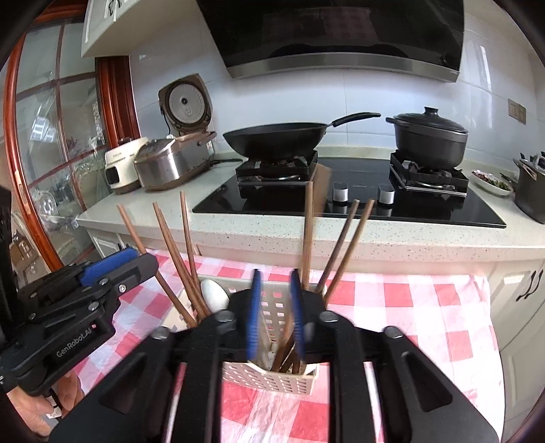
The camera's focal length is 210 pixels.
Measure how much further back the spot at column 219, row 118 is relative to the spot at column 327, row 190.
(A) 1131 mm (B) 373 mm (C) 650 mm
(B) 373 mm
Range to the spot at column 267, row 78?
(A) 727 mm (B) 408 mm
(A) 727 mm
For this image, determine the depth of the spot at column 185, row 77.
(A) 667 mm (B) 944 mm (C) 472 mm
(A) 667 mm
